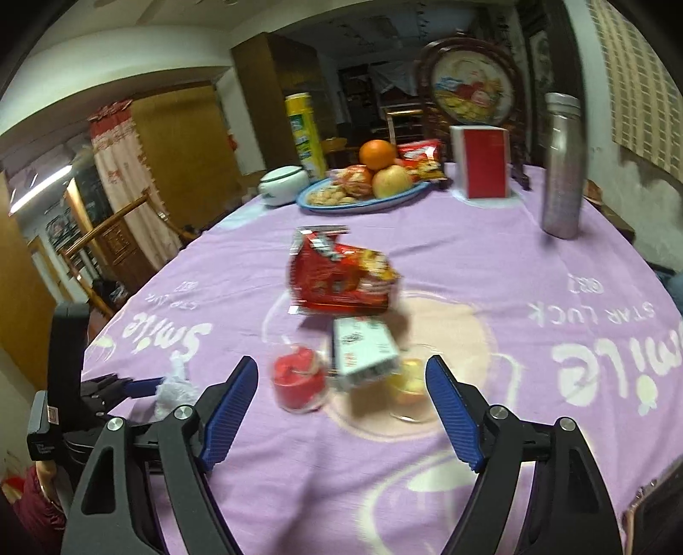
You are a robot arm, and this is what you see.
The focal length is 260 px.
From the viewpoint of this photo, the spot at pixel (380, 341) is 155 millimetres away.
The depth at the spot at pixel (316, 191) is 550 millimetres.
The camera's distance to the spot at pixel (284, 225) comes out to 469 millimetres.
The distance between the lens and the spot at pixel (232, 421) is 84 millimetres.
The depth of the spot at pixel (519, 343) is 169 millimetres.
